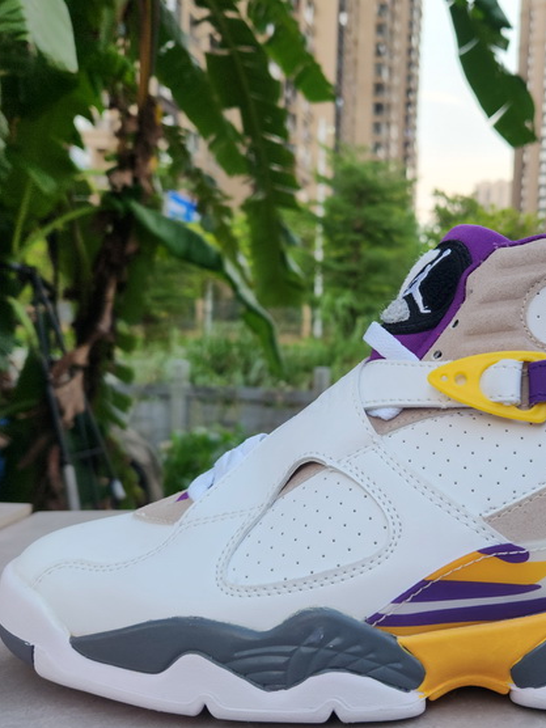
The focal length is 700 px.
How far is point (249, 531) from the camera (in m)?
0.224
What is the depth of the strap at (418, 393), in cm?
24.6
